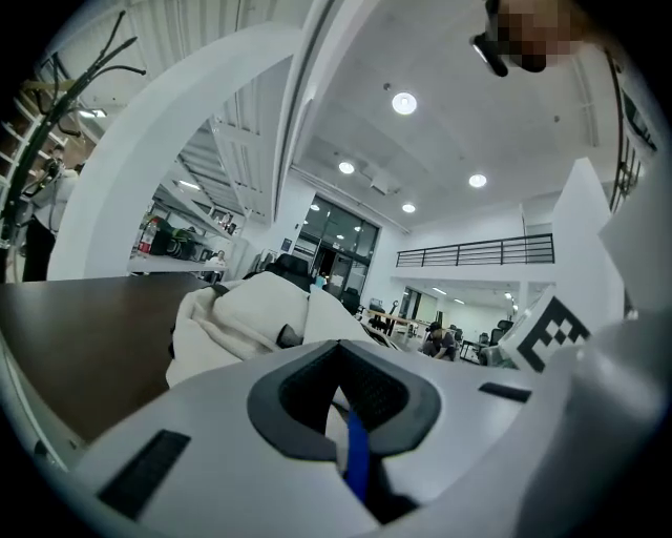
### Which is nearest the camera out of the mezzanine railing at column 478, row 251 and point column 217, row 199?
point column 217, row 199

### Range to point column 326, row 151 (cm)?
540.0 centimeters

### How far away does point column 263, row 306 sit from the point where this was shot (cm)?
18.9 centimeters

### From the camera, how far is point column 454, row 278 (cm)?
451.1 centimeters

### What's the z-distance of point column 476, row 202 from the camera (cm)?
467.5 centimeters

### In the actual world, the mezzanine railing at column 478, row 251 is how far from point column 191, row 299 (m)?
6.152 meters

